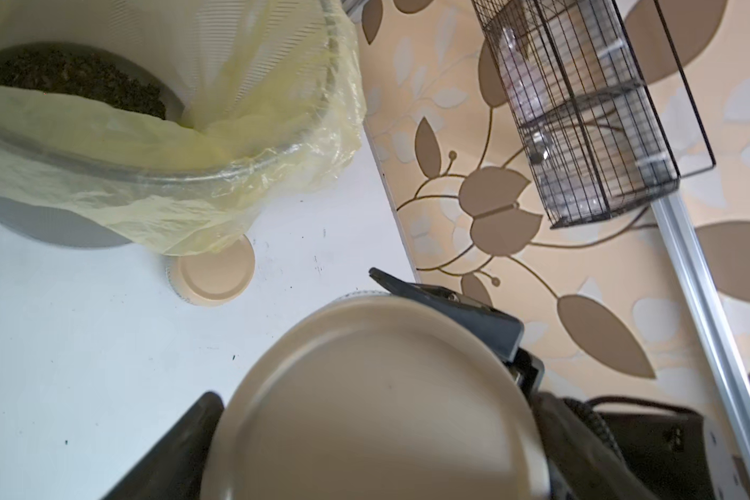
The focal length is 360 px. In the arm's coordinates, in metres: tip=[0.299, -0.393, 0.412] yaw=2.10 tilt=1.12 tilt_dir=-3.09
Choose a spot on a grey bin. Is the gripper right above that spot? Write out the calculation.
Grey bin: pixel (35, 223)
Where the gripper would land: (379, 411)
Gap right in the picture: about -0.101 m
Gap up in the picture: about 0.147 m
Picture right, in the arm's axes = (cos(yaw), sin(yaw)) = (cos(2.10), sin(2.10)) = (-0.505, 0.863)
Picture up, in the arm's axes = (-sin(yaw), cos(yaw)) = (-0.863, -0.505)
Move = gap right * picture right + gap up * picture up = -0.101 * (-0.505, 0.863) + 0.147 * (-0.863, -0.505) = (-0.076, -0.161) m
Target = tip + move = (0.299, -0.393) + (-0.076, -0.161) = (0.223, -0.554) m
Length of the move = sqrt((-0.076)^2 + (-0.161)^2) = 0.178 m
Lined up (within 0.02 m)? 0.178 >= 0.02, so no
